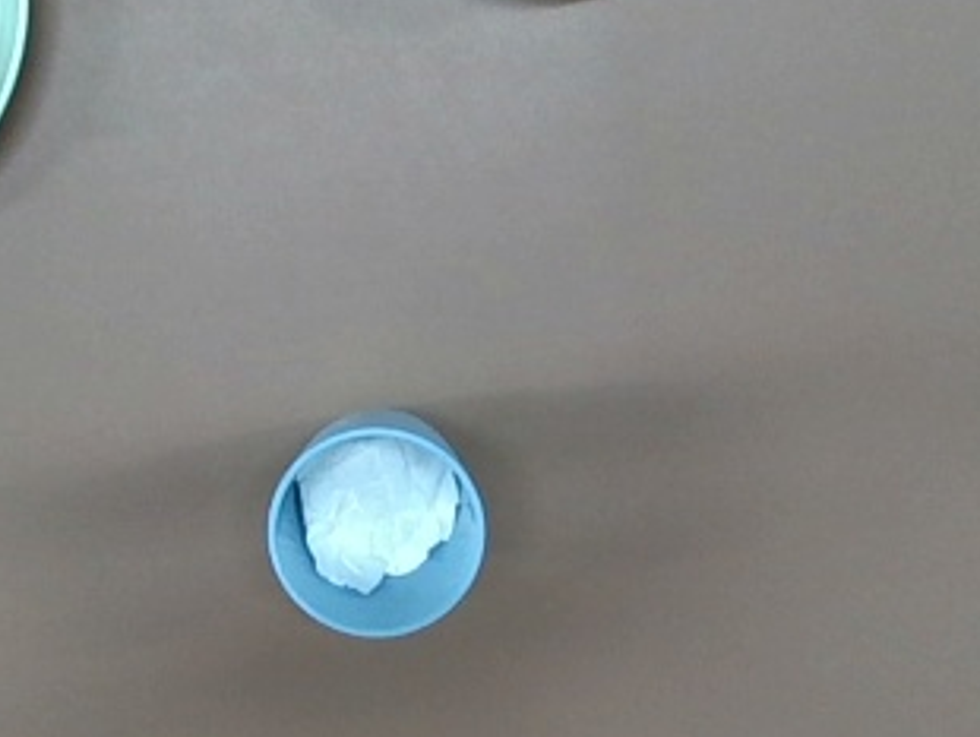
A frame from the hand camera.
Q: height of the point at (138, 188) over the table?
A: 0.0 cm
